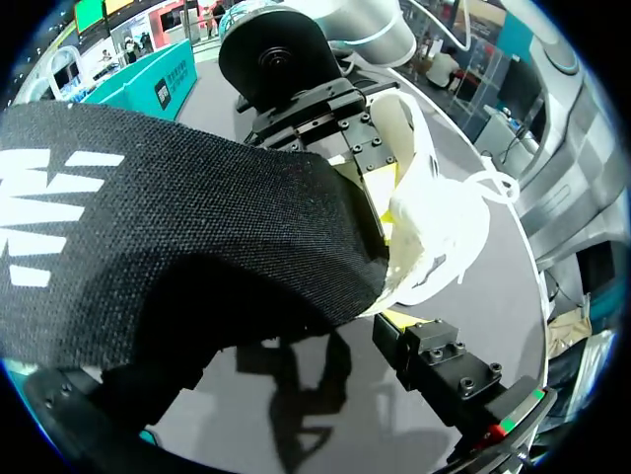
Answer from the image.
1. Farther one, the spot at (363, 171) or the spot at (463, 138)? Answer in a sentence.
Of the spot at (363, 171) and the spot at (463, 138), the one farther from the camera is the spot at (463, 138).
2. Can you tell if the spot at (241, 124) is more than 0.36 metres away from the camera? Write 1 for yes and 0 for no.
0
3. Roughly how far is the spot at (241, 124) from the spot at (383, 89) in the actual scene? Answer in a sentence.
The 3D distance between the spot at (241, 124) and the spot at (383, 89) comes to 0.25 metres.
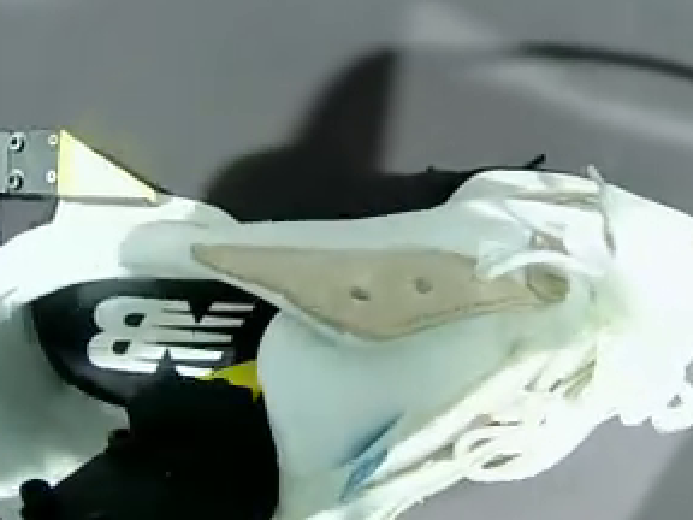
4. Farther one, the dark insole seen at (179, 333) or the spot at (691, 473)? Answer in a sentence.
Of the dark insole seen at (179, 333) and the spot at (691, 473), the one farther from the camera is the spot at (691, 473).
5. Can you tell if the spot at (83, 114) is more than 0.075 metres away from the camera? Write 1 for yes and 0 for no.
1
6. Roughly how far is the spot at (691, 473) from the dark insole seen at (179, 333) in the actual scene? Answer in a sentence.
The 3D distance between the spot at (691, 473) and the dark insole seen at (179, 333) comes to 0.30 metres.
